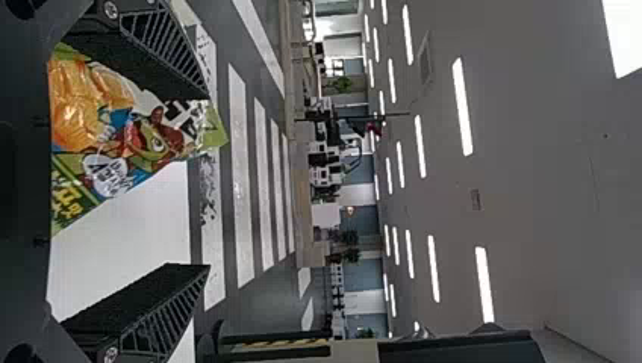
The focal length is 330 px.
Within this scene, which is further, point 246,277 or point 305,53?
point 305,53

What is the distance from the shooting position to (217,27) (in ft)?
10.139

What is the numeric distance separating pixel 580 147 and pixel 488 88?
4.923ft

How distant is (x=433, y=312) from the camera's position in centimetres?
650.9

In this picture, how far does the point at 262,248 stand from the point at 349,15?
1099.0 cm

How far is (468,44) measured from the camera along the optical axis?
3.956 m

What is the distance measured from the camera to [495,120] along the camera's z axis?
3.422 m

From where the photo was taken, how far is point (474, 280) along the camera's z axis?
4.314 meters

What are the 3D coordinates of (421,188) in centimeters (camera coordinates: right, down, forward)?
(198.3, 17.1, 683.3)

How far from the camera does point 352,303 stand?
13285mm

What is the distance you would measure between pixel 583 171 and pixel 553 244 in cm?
69.0

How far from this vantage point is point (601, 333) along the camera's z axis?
2.179 m

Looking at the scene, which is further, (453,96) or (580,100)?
(453,96)

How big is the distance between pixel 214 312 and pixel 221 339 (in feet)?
0.775

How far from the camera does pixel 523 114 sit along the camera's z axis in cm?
290.4

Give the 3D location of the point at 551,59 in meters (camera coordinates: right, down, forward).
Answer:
(1.711, -0.915, 2.470)

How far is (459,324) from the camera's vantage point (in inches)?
198.16

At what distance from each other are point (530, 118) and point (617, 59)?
0.919 metres

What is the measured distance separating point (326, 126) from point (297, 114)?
296.2 centimetres

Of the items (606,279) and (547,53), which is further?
(547,53)

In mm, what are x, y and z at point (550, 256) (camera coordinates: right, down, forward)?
(1828, 624, 2659)

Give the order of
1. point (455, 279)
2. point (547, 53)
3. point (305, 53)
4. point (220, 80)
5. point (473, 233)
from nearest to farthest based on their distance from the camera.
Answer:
point (547, 53) < point (220, 80) < point (473, 233) < point (455, 279) < point (305, 53)

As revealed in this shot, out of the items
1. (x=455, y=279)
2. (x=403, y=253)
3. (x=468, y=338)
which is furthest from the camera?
(x=403, y=253)
